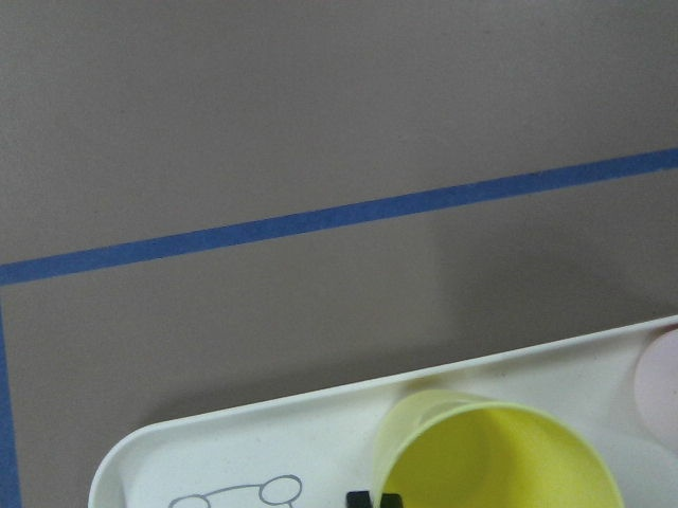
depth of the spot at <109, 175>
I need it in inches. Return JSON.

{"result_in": 9.3}

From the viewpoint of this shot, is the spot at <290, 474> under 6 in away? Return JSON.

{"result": false}

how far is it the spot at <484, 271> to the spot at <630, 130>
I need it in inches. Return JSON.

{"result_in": 4.0}

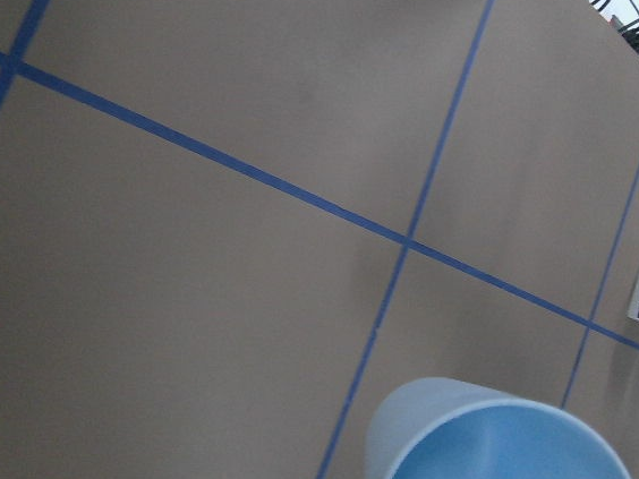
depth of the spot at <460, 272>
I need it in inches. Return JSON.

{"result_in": 24.8}

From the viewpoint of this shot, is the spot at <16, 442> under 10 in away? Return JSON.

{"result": false}

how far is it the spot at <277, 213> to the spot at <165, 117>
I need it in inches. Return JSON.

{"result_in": 5.1}

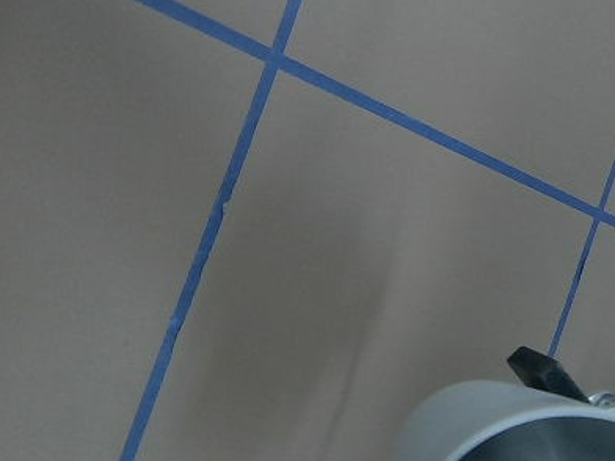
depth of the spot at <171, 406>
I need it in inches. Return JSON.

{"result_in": 19.7}

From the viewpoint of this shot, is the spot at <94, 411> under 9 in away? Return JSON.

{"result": false}

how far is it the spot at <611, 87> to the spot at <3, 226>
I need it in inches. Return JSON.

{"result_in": 21.2}

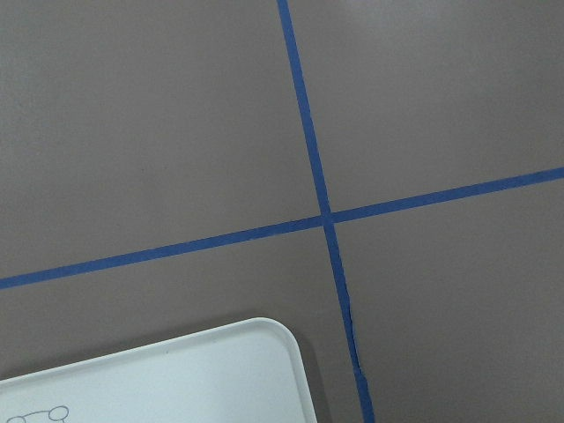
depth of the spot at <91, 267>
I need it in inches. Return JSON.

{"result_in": 15.3}

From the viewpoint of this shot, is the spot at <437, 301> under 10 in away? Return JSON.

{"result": false}

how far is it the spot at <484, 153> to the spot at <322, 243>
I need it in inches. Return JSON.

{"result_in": 6.7}

